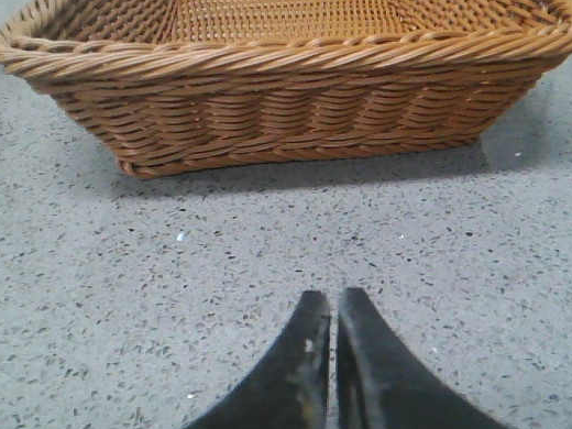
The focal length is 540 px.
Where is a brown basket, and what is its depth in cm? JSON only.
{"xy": [196, 63], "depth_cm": 18.8}
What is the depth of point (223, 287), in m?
0.190
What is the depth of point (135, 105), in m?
0.210
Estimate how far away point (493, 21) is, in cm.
29.2
